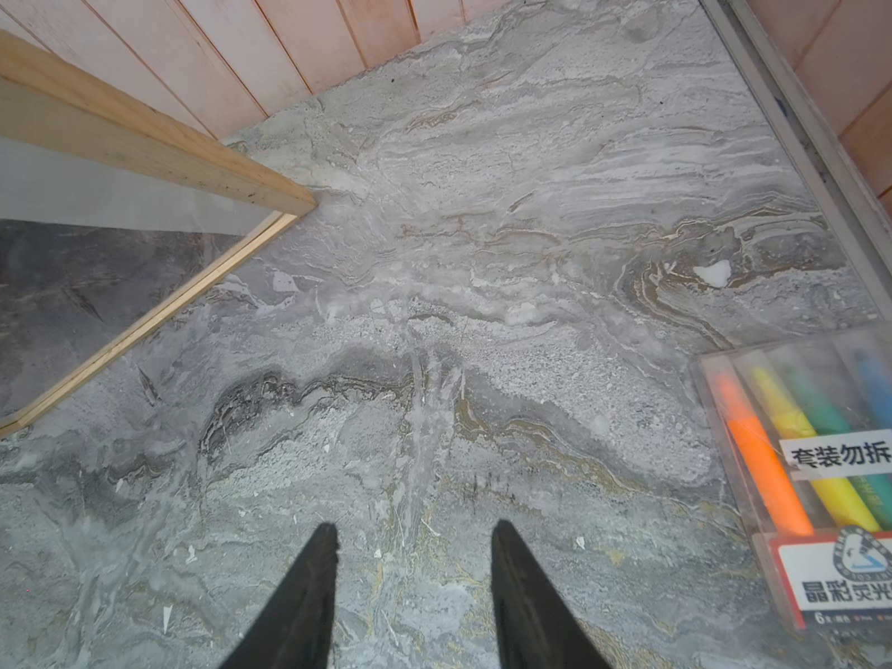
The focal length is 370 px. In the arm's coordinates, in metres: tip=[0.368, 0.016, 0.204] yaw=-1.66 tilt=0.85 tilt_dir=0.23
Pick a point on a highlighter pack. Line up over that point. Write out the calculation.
Highlighter pack: at (846, 459)
Going straight down, the gripper lands at: (499, 493)
Gap right in the picture ≈ 0.186 m
Gap up in the picture ≈ 0.020 m
Picture right, in the arm's axes = (cos(yaw), sin(yaw)) = (cos(-1.66), sin(-1.66)) = (-0.089, -0.996)
Picture up, in the arm's axes = (-sin(yaw), cos(yaw)) = (0.996, -0.089)
Move = gap right × picture right + gap up × picture up = 0.186 × (-0.089, -0.996) + 0.020 × (0.996, -0.089) = (0.003, -0.187) m
New position = tip + move = (0.368, 0.016) + (0.003, -0.187) = (0.371, -0.171) m
Distance to move = √(0.003² + (-0.187)²) = 0.187 m
Lined up already (within 0.02 m)? 0.187 ≥ 0.02, so no
